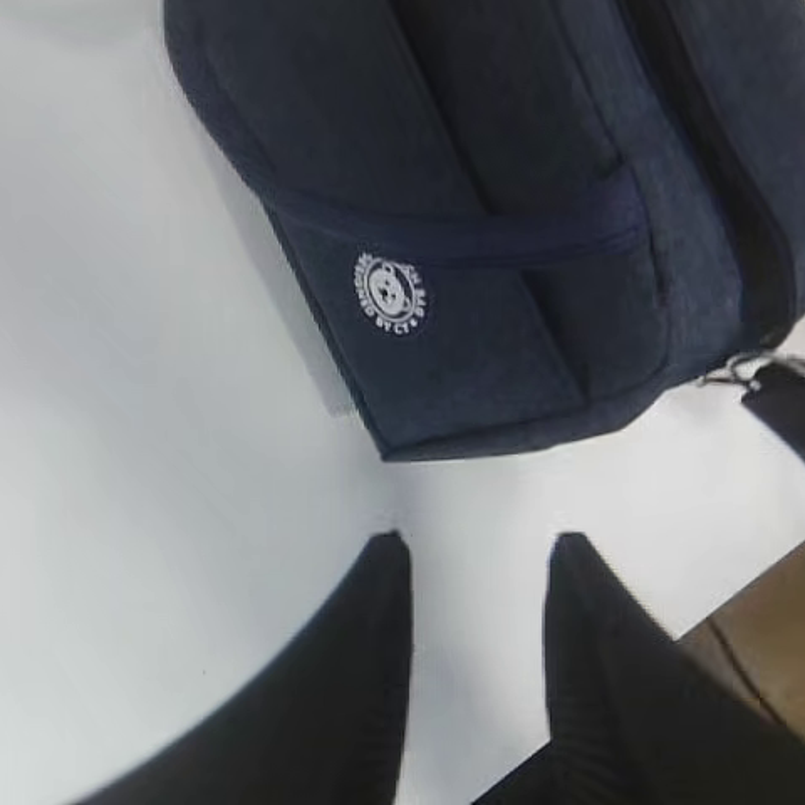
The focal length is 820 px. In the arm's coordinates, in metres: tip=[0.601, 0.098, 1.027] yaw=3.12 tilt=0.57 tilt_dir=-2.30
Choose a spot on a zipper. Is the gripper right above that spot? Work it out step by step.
Zipper: at (760, 247)
Where the gripper would land: (243, 487)
Offset right in the image ≈ 0.131 m
Offset up in the image ≈ 0.084 m
Image right, in the arm's axes = (cos(yaw), sin(yaw)) = (cos(3.12), sin(3.12)) = (-1.000, 0.022)
Image up, in the arm's axes = (-sin(yaw), cos(yaw)) = (-0.022, -1.000)
Move = offset right × image right + offset up × image up = 0.131 × (-1.000, 0.022) + 0.084 × (-0.022, -1.000) = (-0.133, -0.081) m
New position = tip + move = (0.601, 0.098) + (-0.133, -0.081) = (0.468, 0.017) m
Length of the move = √((-0.133)² + (-0.081)²) = 0.156 m
Lined up (within 0.02 m)? 0.156 ≥ 0.02, so no
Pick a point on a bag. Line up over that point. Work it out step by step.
Bag: at (544, 208)
Where the gripper would land: (243, 487)
Offset right in the image ≈ 0.052 m
Offset up in the image ≈ 0.085 m
Image right, in the arm's axes = (cos(yaw), sin(yaw)) = (cos(3.12), sin(3.12)) = (-1.000, 0.022)
Image up, in the arm's axes = (-sin(yaw), cos(yaw)) = (-0.022, -1.000)
Move = offset right × image right + offset up × image up = 0.052 × (-1.000, 0.022) + 0.085 × (-0.022, -1.000) = (-0.054, -0.084) m
New position = tip + move = (0.601, 0.098) + (-0.054, -0.084) = (0.547, 0.014) m
Length of the move = √((-0.054)² + (-0.084)²) = 0.100 m
Lined up before moving (within 0.02 m)? 0.100 ≥ 0.02, so no
